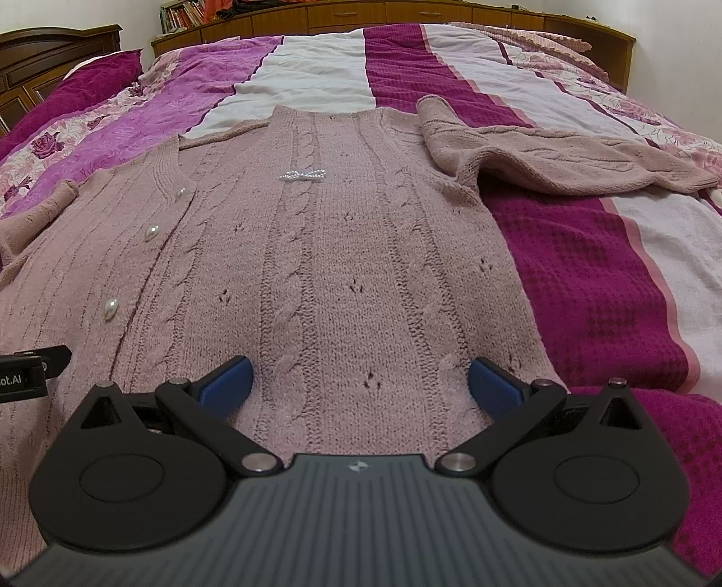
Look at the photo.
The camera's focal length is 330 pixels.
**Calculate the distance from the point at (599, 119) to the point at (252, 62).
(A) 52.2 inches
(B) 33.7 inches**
(B) 33.7 inches

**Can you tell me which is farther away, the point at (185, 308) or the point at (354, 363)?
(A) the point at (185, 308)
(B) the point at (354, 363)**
(A) the point at (185, 308)

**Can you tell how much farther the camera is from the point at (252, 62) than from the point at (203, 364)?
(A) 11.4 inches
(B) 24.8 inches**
(B) 24.8 inches

